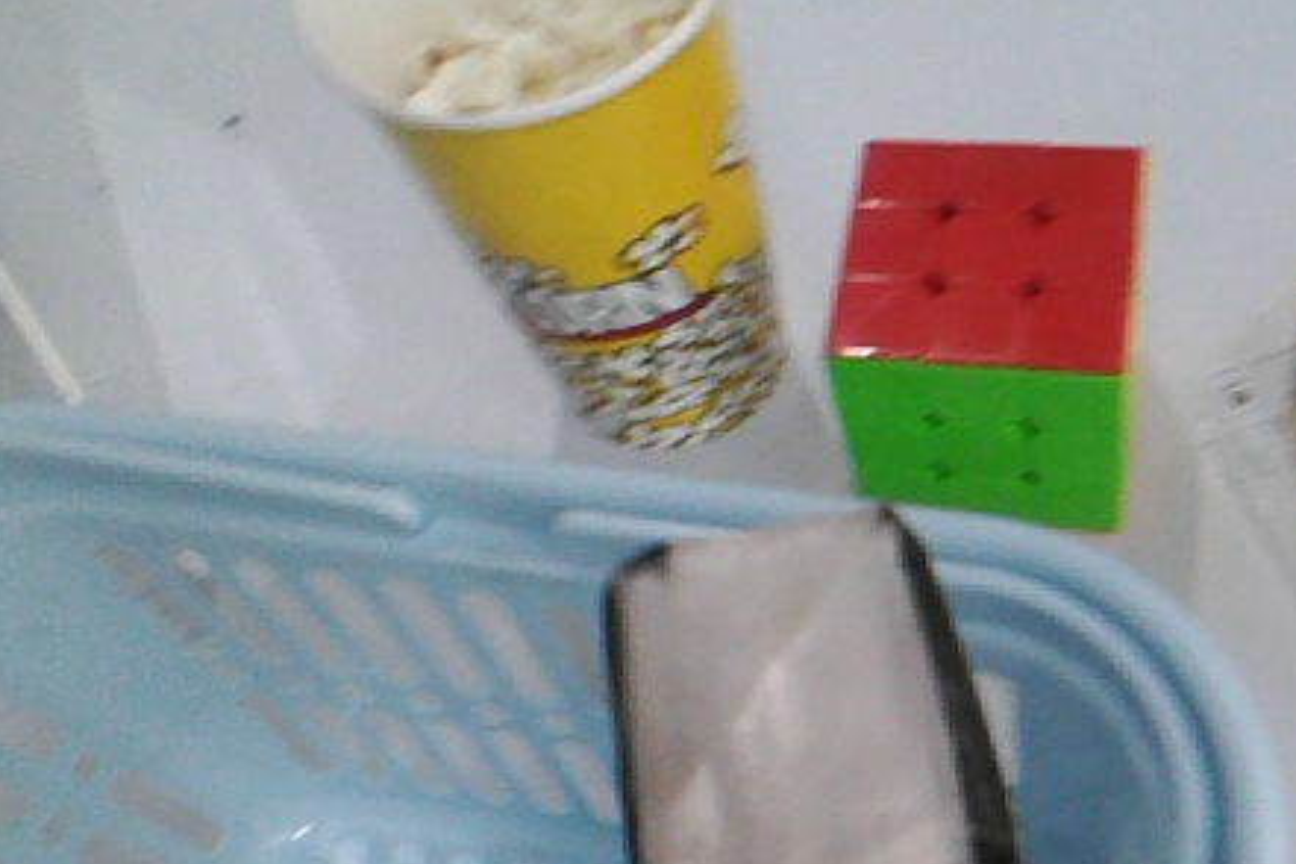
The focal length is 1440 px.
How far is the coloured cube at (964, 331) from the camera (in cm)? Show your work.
Real span: about 8.6 cm
Endpoints: (832, 325), (1132, 339)
Span in the image = sqrt((1132 - 832)^2 + (339 - 325)^2) = 300 px
Distance from the camera = focal length * real span / span in the image = 1440 * 8.6 / 300 = 41.3 cm
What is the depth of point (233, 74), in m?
0.66
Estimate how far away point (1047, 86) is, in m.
0.59
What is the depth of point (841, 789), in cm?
9.7
